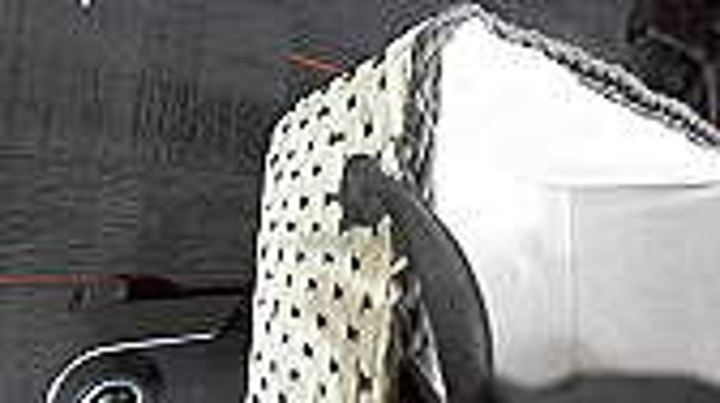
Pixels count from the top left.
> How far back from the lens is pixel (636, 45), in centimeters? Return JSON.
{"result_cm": 145.7}
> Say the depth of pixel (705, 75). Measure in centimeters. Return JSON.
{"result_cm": 147.0}
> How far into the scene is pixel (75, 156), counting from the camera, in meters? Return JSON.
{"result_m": 0.577}
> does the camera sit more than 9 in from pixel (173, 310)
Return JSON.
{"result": true}
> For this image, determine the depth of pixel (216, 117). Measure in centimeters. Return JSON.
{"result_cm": 68.5}
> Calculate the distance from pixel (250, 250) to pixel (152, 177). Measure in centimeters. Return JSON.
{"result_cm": 21.1}
